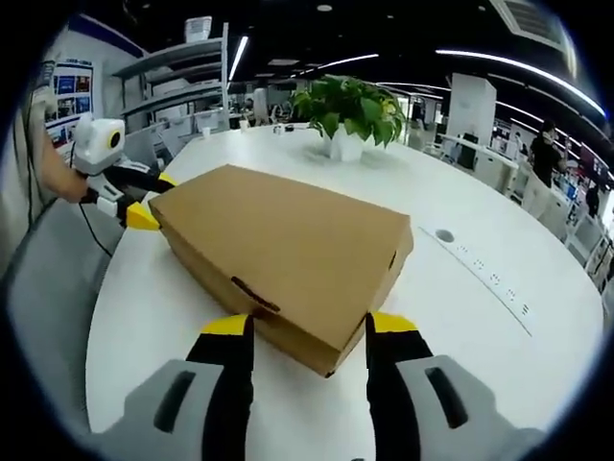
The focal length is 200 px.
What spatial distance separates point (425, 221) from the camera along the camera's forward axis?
1.137ft

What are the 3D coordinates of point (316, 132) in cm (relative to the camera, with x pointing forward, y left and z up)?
(116.5, -5.0, 59.3)

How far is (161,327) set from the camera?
0.166 meters

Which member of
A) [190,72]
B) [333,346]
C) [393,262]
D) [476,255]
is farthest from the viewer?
[190,72]

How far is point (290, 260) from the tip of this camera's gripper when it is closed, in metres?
0.041

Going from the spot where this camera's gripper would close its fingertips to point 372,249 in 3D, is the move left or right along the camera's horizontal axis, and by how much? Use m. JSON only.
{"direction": "right", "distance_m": 0.035}

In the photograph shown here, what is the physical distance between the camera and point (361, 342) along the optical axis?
0.555 feet

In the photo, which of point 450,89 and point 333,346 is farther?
point 450,89

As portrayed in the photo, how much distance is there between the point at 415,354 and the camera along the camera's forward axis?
0.061 meters

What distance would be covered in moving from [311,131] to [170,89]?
393.6 centimetres

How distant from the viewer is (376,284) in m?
0.115

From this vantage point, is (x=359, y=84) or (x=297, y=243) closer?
(x=297, y=243)

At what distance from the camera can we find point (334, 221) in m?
0.166

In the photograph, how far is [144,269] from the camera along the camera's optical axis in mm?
234

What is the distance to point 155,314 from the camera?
0.178m

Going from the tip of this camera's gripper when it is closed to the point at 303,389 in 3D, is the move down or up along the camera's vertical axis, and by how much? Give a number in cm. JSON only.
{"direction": "down", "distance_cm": 8.4}

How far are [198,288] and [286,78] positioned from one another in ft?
23.754

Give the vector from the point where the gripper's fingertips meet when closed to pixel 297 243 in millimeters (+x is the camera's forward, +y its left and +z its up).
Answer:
(18, 19, 44)

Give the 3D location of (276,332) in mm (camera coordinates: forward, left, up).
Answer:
(119, 21, -69)

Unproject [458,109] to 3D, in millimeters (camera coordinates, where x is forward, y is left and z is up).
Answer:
(3413, -3805, 2972)

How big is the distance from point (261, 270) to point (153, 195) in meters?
0.549

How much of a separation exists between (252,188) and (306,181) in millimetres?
283

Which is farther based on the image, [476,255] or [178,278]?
[476,255]

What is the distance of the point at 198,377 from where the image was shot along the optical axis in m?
0.048

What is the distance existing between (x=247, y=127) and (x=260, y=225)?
1.474 m

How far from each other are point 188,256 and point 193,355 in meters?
0.138

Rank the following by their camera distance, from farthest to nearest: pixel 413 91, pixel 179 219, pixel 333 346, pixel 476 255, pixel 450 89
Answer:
pixel 413 91 > pixel 450 89 > pixel 476 255 > pixel 179 219 > pixel 333 346
